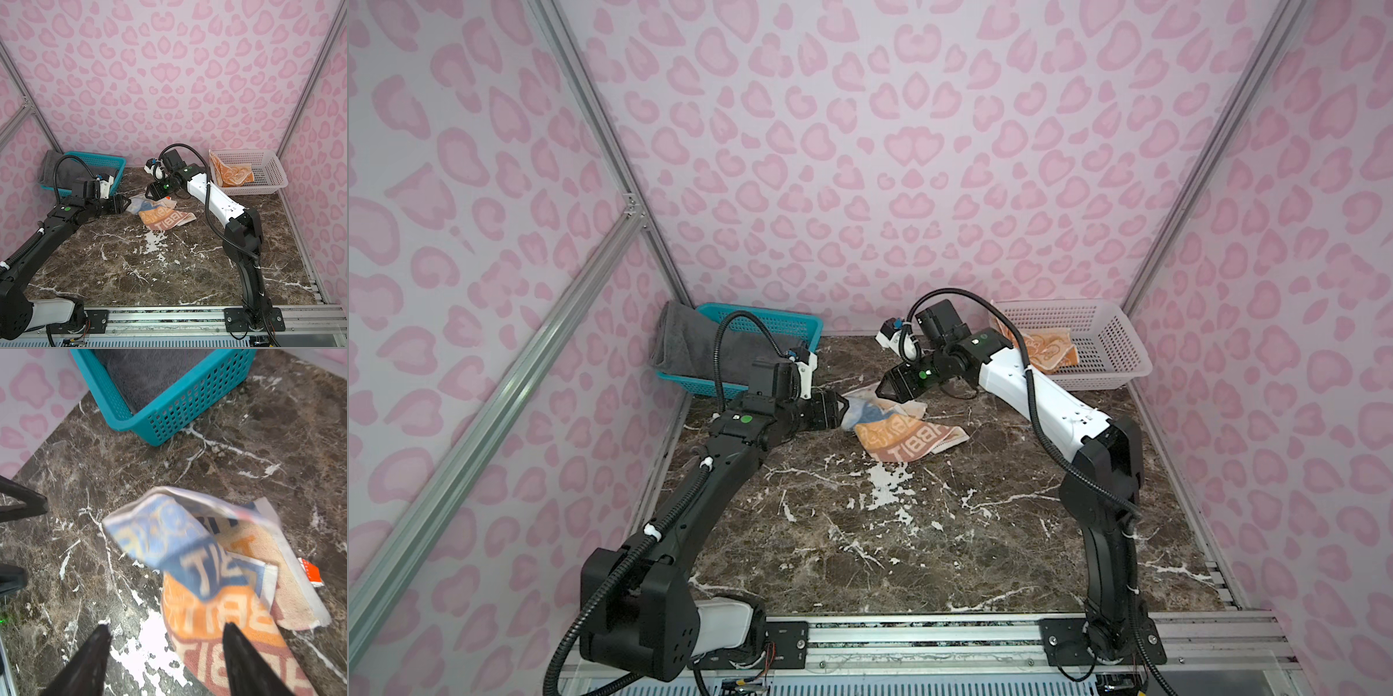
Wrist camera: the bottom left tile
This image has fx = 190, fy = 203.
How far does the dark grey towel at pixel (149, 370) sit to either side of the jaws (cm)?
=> Estimate: 2.3cm left.
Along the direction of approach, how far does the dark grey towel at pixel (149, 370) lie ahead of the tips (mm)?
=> That'd be 383mm.
